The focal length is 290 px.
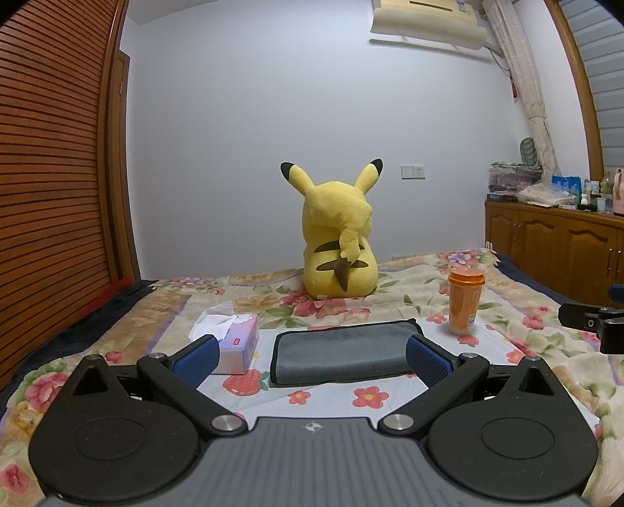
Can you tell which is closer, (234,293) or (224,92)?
(234,293)

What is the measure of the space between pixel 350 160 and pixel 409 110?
560mm

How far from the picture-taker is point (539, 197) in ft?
4.132

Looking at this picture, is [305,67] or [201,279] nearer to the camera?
[201,279]

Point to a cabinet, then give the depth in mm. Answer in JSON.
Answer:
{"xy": [554, 246], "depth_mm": 1169}

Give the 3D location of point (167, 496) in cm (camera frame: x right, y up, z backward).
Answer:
(-2.6, -4.0, -3.4)

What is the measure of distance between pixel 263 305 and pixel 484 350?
621 mm

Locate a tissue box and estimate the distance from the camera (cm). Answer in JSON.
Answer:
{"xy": [234, 343], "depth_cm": 47.4}

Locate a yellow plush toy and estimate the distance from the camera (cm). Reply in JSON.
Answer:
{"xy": [339, 242], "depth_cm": 84.5}

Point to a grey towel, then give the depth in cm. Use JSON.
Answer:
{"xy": [343, 351], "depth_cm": 51.8}

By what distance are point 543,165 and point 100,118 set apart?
2.349 meters

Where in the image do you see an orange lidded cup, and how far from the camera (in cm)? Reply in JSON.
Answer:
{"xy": [464, 300], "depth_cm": 53.0}

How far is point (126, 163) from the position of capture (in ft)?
5.293

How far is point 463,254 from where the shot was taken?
1.141 m

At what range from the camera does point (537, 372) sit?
0.237 ft

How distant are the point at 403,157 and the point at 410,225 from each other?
45.8cm

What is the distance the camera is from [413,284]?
93.1 cm

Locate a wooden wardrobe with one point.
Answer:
(51, 156)

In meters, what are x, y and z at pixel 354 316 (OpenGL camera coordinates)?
(0.101, -0.119, -0.737)

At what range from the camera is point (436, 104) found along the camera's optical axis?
1.658 meters

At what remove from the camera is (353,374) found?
447 millimetres

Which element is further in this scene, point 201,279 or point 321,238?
point 201,279

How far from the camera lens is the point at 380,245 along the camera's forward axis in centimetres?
190.0
